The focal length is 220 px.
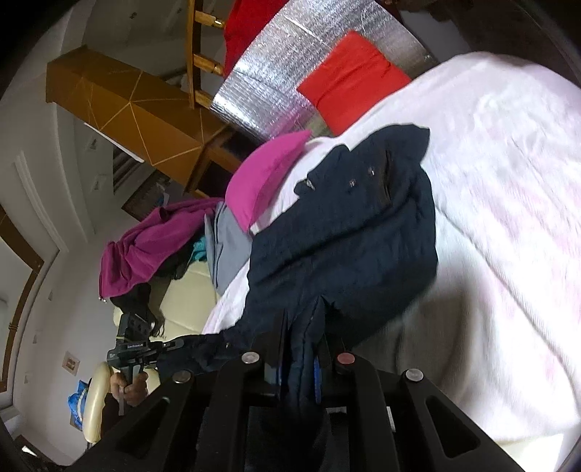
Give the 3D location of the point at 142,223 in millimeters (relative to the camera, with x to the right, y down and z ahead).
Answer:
(-750, -155, 916)

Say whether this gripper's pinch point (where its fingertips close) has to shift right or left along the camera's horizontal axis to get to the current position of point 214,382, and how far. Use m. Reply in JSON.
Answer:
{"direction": "left", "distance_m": 0.030}

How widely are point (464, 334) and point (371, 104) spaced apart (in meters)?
0.799

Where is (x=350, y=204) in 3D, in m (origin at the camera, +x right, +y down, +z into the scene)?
(0.088, -0.077, 0.333)

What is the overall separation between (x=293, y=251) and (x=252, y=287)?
0.582 ft

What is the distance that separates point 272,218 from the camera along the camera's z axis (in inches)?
32.40

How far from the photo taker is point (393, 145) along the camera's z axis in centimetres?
30.6

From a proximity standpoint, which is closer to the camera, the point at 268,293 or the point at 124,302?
the point at 268,293

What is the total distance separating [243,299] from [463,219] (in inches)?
22.18

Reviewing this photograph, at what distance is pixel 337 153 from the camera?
50.2 centimetres

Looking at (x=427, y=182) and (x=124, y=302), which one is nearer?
(x=427, y=182)

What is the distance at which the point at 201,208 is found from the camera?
1135 millimetres

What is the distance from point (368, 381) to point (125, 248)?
1.125 metres

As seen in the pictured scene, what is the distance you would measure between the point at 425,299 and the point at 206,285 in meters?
0.899

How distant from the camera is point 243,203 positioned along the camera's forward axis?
0.740 m

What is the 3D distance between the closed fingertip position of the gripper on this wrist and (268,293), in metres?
0.335

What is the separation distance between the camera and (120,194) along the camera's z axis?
11.403 feet

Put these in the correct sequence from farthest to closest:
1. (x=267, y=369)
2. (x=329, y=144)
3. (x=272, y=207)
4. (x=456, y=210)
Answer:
(x=272, y=207)
(x=329, y=144)
(x=456, y=210)
(x=267, y=369)

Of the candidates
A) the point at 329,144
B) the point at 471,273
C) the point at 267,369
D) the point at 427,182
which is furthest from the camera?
the point at 329,144

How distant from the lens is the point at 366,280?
254 millimetres

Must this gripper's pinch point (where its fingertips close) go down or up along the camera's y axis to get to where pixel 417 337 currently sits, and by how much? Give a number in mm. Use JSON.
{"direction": "down", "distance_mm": 44}

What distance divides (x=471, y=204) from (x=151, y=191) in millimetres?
5151

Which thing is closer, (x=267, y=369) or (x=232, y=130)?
(x=267, y=369)

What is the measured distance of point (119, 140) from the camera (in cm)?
98.5

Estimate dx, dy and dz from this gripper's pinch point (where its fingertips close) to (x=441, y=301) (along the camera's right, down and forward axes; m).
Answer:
(0.140, 0.008, 0.047)

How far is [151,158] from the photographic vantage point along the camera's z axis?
110.4 centimetres

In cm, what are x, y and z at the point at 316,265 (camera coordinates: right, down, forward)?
(3.7, 1.8, 36.1)
